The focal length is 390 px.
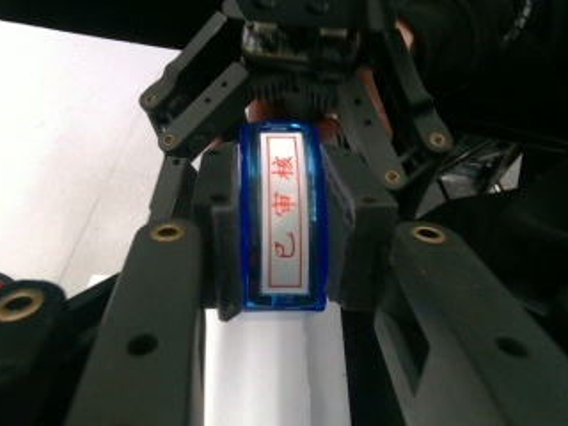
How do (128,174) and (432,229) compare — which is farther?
(128,174)

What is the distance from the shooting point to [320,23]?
15.6 cm

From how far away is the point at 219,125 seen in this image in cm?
16.5

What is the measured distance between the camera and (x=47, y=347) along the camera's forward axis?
5.1cm

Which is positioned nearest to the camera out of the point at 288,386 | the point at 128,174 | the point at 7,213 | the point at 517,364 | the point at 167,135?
the point at 517,364

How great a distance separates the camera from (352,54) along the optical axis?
160mm

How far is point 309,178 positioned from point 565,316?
0.05 m

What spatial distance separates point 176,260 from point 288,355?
0.21m

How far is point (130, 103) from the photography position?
402 millimetres

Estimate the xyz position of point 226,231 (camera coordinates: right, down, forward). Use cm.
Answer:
(-1.2, 0.4, 8.0)

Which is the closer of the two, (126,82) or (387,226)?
(387,226)

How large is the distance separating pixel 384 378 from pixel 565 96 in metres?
0.30

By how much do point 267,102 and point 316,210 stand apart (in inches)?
3.98

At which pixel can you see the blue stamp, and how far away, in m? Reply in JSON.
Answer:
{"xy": [283, 217], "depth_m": 0.085}

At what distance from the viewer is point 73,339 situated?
6.1 cm

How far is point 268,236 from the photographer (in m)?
0.09

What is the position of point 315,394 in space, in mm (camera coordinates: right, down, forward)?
(19, 113, 240)

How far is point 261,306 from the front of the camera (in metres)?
0.09
